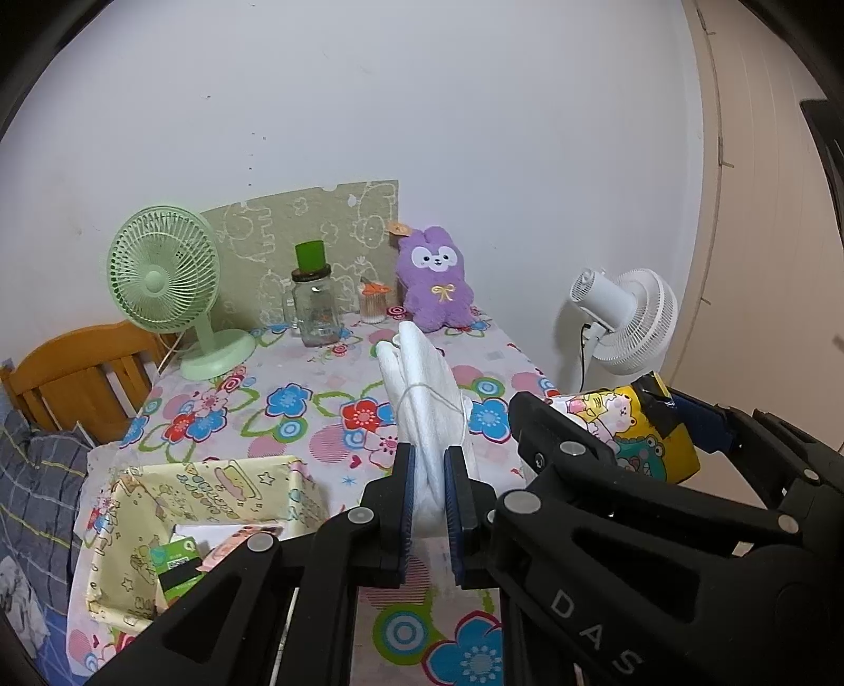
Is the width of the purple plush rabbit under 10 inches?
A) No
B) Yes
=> B
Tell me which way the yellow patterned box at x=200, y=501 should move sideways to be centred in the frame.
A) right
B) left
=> A
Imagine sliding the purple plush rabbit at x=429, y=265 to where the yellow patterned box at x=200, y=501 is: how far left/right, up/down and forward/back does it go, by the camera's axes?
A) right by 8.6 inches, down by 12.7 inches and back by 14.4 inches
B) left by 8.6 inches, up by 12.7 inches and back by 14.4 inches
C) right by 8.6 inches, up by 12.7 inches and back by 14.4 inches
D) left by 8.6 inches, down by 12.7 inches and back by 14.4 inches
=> D
